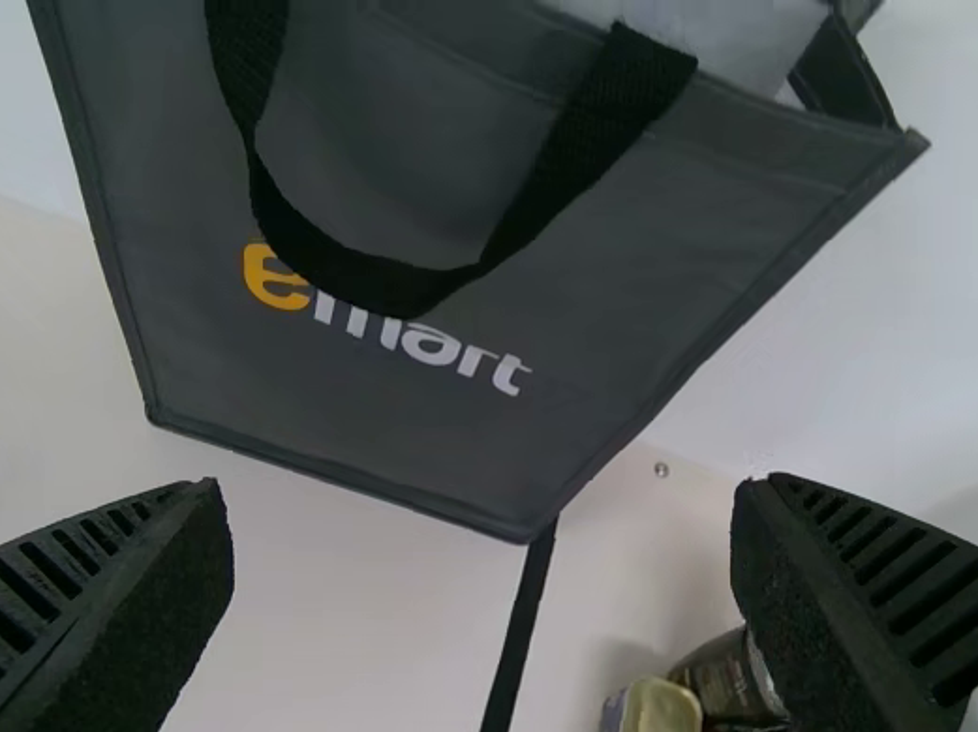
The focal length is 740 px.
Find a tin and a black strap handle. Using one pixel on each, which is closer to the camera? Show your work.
Tin: at (727, 674), depth ≈ 47.0 cm
Black strap handle: at (635, 79), depth ≈ 20.4 cm
Compare the depths: 20.4 < 47.0
Closer to the camera: black strap handle
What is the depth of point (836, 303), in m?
0.467
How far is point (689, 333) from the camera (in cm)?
32.5
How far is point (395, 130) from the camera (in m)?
0.244
